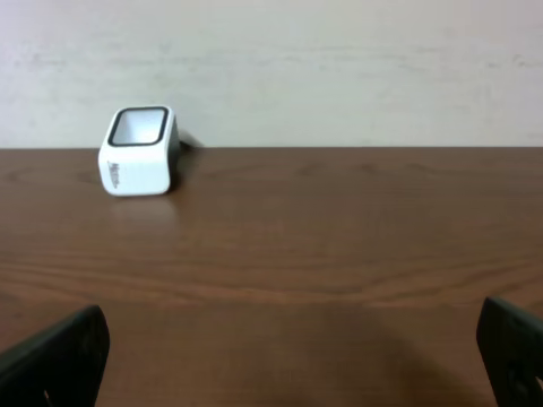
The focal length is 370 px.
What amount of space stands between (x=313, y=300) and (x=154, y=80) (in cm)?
43.2

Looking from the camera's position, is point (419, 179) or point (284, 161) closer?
point (419, 179)

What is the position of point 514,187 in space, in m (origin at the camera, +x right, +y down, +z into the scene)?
(0.319, -0.022, 0.467)

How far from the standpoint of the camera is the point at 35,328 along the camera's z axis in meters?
0.308

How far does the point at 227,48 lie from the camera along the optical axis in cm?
53.9

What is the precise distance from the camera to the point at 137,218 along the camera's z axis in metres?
0.444

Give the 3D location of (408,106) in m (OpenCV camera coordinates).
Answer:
(0.215, -0.151, 0.563)

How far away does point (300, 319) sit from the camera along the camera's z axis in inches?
11.86

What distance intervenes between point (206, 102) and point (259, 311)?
0.382 m

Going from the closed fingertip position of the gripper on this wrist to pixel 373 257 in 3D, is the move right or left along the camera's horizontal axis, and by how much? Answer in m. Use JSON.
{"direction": "right", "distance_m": 0.098}

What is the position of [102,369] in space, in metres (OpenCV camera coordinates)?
(-0.043, 0.042, 0.094)

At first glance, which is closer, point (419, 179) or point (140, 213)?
point (140, 213)

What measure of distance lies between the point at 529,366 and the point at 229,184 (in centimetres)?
45.0

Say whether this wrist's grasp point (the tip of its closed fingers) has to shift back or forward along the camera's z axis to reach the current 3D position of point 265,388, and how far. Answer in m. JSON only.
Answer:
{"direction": "forward", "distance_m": 0.157}

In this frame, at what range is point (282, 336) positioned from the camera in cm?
28.8

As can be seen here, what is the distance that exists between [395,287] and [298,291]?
0.087 meters

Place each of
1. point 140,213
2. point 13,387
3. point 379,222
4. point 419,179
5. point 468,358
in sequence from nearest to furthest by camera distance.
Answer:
1. point 13,387
2. point 468,358
3. point 379,222
4. point 140,213
5. point 419,179

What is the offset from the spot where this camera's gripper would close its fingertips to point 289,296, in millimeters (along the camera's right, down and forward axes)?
(12, 48, 228)

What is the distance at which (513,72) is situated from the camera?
526mm

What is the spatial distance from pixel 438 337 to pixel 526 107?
0.456 m

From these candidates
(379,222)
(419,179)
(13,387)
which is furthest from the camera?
(419,179)

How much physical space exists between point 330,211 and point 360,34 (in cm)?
27.0

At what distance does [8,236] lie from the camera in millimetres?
424

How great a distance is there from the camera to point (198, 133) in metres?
0.613

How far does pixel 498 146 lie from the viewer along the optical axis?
0.580 meters

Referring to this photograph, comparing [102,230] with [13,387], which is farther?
[102,230]

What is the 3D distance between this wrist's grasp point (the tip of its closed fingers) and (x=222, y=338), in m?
0.211
